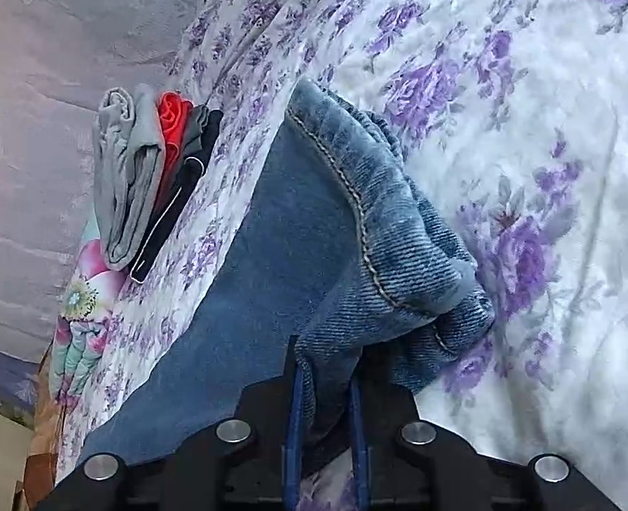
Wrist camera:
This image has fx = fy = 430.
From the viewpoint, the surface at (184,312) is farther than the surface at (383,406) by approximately 27.4 centimetres.
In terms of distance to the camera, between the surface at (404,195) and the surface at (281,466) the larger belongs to the surface at (404,195).
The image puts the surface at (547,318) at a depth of 8.0 centimetres.
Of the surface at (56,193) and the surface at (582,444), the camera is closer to the surface at (582,444).
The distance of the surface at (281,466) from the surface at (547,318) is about 6.0 centimetres.
